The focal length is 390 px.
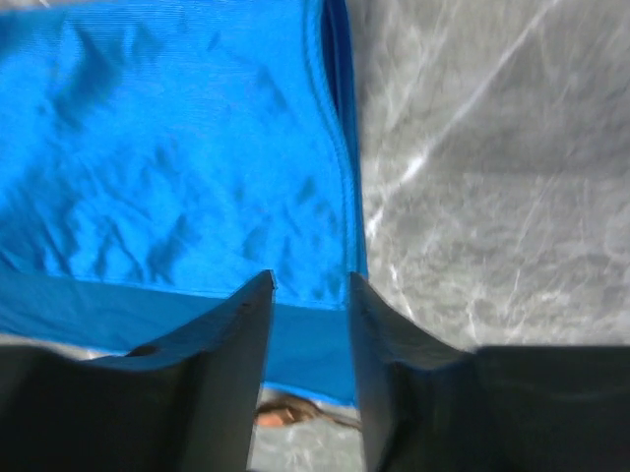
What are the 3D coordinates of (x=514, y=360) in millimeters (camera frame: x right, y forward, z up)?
(17, 33, -11)

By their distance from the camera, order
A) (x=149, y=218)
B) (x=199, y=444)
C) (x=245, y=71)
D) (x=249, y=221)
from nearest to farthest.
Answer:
(x=199, y=444) → (x=245, y=71) → (x=249, y=221) → (x=149, y=218)

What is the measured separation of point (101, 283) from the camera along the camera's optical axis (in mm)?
317

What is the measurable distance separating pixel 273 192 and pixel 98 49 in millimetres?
115

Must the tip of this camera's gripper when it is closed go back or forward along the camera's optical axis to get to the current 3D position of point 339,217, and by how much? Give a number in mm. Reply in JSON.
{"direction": "forward", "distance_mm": 61}

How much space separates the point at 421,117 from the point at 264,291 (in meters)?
0.104

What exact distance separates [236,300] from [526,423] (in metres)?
0.091

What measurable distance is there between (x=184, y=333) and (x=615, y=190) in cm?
17.9

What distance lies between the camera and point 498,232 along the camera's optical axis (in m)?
0.189

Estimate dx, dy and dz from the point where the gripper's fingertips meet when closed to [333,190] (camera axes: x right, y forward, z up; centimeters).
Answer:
(1.1, 5.3, 4.1)

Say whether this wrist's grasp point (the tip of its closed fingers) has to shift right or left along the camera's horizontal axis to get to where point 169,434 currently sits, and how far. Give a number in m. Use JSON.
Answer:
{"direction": "left", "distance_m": 0.018}

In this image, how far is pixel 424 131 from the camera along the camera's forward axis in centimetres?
17.3

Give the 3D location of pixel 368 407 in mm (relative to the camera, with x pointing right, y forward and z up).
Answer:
(10, 81, -37)

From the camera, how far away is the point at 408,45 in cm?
15.7

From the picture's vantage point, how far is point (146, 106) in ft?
0.682

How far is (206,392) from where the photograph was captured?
68 millimetres

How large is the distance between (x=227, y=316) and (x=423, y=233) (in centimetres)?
13.0

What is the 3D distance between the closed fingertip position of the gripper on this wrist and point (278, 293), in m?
0.112

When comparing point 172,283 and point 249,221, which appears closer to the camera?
point 249,221

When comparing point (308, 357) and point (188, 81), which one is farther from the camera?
point (308, 357)

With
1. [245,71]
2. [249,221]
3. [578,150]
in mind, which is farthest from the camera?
[249,221]

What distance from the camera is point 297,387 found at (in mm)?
306

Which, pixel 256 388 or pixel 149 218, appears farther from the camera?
pixel 149 218

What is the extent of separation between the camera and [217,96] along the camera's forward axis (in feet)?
0.629

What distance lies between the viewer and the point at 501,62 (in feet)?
0.493

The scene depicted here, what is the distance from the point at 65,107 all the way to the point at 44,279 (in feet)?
0.626

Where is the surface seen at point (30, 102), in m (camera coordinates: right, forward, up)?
(-0.176, 0.231, 0.079)
